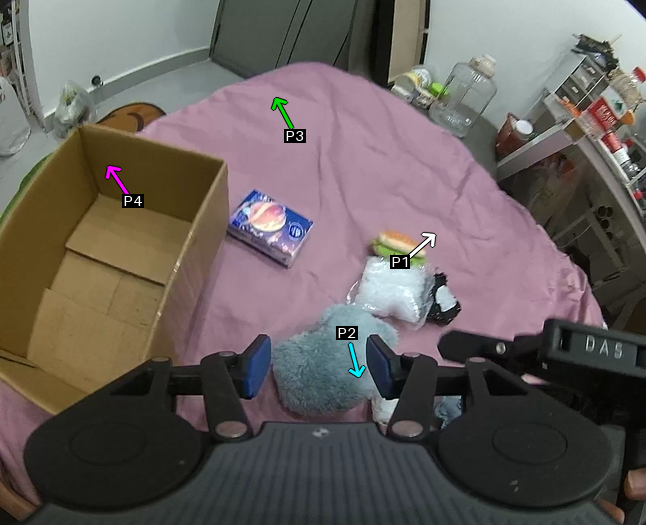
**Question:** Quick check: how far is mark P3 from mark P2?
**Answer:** ~15.9 in

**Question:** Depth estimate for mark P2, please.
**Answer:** ~7.4 in

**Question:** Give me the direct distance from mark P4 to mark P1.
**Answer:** ~15.0 in

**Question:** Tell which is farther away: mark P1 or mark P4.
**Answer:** Mark P1

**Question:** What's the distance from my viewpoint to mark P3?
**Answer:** ~15.9 in

